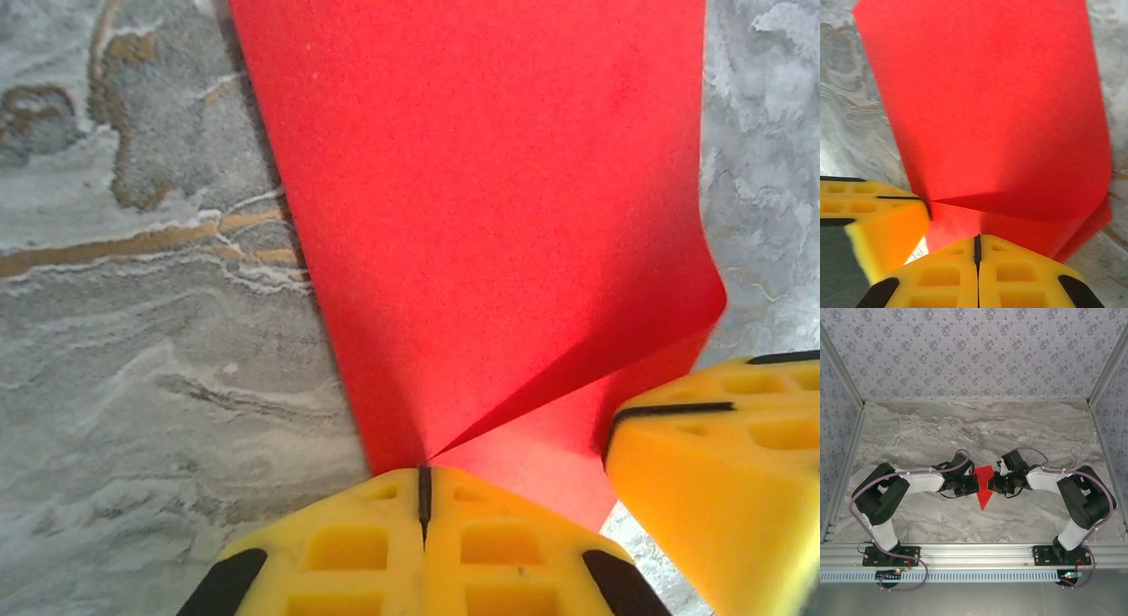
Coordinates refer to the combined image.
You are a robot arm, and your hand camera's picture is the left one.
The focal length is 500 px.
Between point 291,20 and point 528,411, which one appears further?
point 528,411

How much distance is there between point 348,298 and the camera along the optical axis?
0.075m

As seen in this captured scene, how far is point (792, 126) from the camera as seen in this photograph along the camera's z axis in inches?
5.30

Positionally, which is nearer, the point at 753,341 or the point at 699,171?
the point at 699,171

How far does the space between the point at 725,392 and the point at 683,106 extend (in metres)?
0.062

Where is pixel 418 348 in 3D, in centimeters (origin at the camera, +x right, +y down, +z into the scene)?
(0.0, 0.7, 8.4)

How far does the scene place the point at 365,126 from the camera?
6.9 centimetres

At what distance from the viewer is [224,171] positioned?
0.062 m

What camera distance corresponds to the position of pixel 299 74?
0.062 m

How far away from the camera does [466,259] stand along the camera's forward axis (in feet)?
0.277

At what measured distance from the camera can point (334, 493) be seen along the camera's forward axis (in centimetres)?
8.5

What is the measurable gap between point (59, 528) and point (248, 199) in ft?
0.157

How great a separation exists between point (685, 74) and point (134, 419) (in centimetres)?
11.9

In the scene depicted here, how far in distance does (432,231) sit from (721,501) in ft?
0.216

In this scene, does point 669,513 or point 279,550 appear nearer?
point 279,550

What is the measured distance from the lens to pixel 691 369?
0.140 meters

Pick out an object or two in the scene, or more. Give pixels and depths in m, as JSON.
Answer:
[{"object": "paper", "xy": [486, 192], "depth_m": 0.083}]

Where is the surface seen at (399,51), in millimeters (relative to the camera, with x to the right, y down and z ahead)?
(-2, -35, 69)
